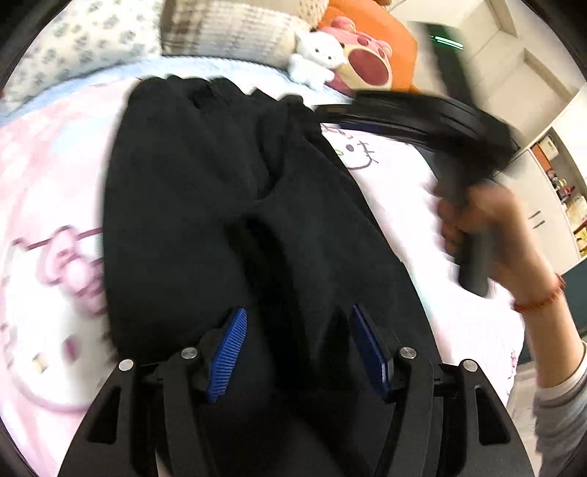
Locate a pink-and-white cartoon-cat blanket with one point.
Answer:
[48, 257]

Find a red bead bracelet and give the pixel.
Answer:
(537, 304)

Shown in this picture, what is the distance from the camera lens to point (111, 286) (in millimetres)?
105

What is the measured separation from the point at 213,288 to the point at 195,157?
112 millimetres

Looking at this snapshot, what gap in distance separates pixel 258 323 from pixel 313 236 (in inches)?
2.88

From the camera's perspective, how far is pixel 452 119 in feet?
0.309

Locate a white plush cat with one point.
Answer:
(315, 58)

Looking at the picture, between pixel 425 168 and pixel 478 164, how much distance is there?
0.435m

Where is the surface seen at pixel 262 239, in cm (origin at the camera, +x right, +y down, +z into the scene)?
(-2.3, -0.9, 15.3)

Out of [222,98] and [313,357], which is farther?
[222,98]

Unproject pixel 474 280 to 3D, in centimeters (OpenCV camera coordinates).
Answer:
(14.2, 2.1, 13.8)

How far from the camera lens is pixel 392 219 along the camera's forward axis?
284 mm

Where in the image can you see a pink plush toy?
[367, 58]

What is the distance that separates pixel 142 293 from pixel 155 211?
0.059 metres

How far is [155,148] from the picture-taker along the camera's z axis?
15.0 cm

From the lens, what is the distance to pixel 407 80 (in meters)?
0.698

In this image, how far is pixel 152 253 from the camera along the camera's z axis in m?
0.126

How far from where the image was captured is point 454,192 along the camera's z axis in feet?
0.428

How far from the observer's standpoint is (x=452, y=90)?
9.3 cm

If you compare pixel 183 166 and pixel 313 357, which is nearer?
pixel 313 357

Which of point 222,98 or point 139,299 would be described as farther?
point 222,98
